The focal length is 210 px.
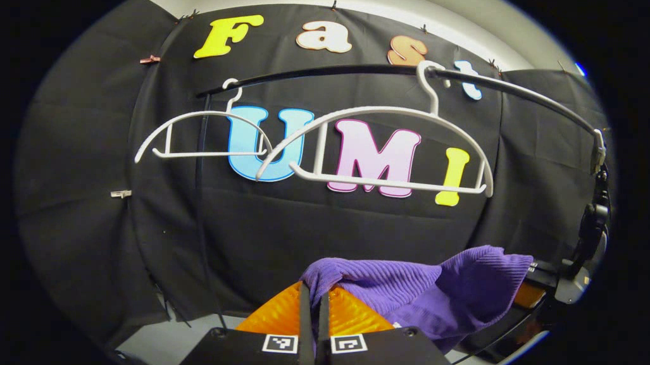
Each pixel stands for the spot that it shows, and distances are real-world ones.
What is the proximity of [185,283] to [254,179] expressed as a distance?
82.4 centimetres

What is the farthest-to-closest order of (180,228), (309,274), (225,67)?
(180,228) > (225,67) > (309,274)

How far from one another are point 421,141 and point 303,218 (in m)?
0.61

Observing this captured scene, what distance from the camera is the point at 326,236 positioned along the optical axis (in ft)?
2.56

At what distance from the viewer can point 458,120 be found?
781 mm

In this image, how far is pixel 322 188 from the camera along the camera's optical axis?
0.75 m

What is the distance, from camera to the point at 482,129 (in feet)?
2.59

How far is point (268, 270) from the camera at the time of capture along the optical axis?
794mm

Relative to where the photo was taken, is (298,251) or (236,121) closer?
(236,121)

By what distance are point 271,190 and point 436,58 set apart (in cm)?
107.0

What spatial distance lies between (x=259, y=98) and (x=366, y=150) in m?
0.47

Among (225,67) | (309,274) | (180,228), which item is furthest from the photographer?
(180,228)

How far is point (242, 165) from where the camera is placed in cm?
71.5

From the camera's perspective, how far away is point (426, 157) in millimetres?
798

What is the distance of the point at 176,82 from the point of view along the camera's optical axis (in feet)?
2.02

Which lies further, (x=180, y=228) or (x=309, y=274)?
(x=180, y=228)

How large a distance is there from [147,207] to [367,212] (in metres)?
1.05

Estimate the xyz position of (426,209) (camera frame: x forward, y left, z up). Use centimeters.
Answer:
(81.2, -45.0, -13.4)

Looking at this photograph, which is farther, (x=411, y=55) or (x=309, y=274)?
(x=411, y=55)

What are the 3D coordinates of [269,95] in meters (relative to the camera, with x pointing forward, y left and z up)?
(0.686, 0.208, 0.376)

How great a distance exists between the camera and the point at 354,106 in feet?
2.38

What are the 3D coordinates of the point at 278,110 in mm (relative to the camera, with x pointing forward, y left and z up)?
(701, 170, 308)

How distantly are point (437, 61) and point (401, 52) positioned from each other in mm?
205
